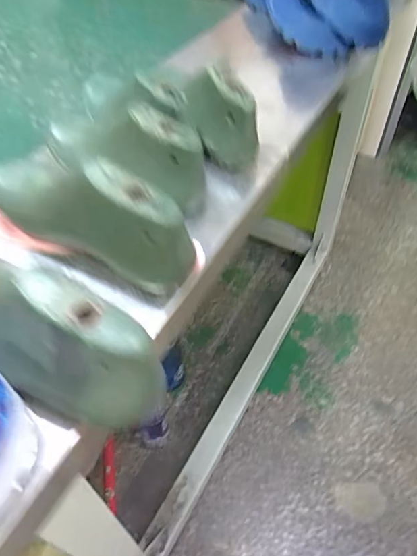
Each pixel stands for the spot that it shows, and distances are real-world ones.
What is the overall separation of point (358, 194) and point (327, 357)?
0.706m

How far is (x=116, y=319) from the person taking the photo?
236 millimetres

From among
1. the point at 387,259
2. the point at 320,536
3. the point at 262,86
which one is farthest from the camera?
the point at 387,259

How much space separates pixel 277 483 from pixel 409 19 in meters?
1.426

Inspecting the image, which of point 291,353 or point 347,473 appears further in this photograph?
point 291,353

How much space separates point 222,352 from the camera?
112.5 centimetres

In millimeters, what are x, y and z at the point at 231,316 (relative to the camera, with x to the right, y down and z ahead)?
(68, 111, 1214)

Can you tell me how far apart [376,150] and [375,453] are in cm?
128.5

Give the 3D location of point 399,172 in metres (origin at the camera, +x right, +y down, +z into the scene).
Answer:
(0.743, -0.407, 1.654)

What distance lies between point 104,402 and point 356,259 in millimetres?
1230

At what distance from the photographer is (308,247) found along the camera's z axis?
50.25 inches

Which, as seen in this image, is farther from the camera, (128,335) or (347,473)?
(347,473)

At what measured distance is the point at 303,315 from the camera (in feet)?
3.974

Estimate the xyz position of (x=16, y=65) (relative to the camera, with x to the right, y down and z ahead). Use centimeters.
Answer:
(-28.8, -31.9, 68.0)

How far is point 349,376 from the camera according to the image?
1076 millimetres

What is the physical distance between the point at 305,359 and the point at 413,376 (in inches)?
10.97

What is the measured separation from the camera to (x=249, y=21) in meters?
0.767

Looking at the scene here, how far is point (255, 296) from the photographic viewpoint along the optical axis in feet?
4.148

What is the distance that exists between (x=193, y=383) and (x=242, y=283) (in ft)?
1.160

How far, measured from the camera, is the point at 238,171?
45.2cm

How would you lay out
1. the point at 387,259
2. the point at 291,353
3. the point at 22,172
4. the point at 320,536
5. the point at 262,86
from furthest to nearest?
the point at 387,259, the point at 291,353, the point at 320,536, the point at 262,86, the point at 22,172

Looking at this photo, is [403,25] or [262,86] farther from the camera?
[403,25]

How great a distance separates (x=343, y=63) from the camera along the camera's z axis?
60.7 centimetres
